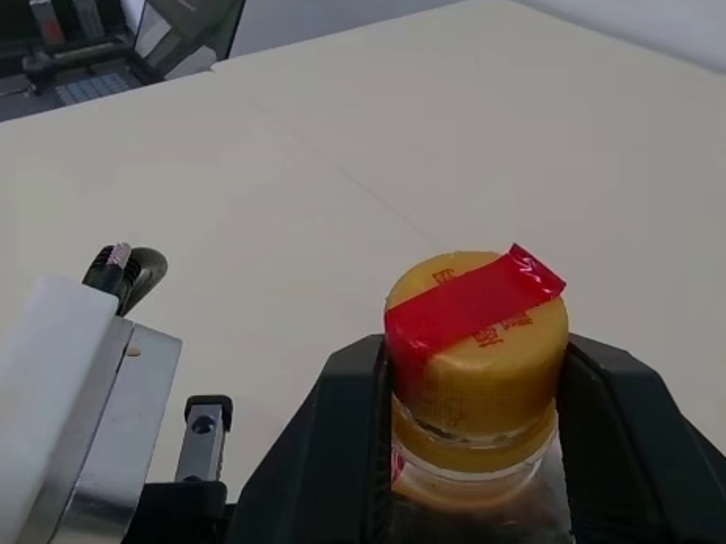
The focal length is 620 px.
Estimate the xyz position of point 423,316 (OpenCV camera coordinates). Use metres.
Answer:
(0.009, 0.006, 0.088)

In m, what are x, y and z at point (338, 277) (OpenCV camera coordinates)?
(-0.014, 0.003, 0.370)

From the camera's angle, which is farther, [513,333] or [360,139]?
[360,139]

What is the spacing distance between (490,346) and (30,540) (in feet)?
0.223

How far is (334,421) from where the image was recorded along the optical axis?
7.0cm

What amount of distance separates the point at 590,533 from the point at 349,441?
3.4cm

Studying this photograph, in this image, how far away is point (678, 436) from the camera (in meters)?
0.066

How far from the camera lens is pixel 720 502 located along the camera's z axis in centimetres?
6.0

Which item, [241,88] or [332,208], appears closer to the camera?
[332,208]

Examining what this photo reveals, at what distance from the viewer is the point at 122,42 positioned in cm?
103.0

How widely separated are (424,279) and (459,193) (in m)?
0.352

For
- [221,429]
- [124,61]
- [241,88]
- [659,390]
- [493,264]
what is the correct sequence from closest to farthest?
[659,390] < [493,264] < [221,429] < [241,88] < [124,61]

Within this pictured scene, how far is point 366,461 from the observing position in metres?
0.064

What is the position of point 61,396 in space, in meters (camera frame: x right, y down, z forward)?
(-0.043, 0.018, 0.092)

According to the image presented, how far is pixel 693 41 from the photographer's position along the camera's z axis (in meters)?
0.595

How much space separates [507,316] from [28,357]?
0.071m

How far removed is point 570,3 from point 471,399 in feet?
2.399

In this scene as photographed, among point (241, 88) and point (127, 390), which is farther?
point (241, 88)

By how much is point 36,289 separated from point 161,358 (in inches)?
0.88

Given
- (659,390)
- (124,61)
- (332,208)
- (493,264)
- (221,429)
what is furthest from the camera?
(124,61)

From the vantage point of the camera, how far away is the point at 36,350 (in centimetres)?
9.6

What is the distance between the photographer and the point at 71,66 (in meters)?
1.006

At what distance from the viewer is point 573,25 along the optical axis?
0.695m
